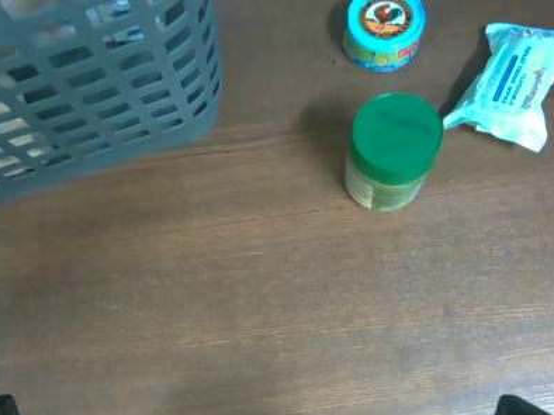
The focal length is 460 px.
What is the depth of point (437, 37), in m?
0.45
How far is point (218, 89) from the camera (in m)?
0.41
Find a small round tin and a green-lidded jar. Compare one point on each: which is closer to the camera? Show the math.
Small round tin: pixel (385, 21), depth ≈ 42.5 cm
Green-lidded jar: pixel (398, 128), depth ≈ 33.7 cm
Comparison: 33.7 < 42.5
Closer to the camera: green-lidded jar
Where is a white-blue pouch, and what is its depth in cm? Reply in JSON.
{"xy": [533, 51], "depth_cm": 39.6}
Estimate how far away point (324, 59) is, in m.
0.46
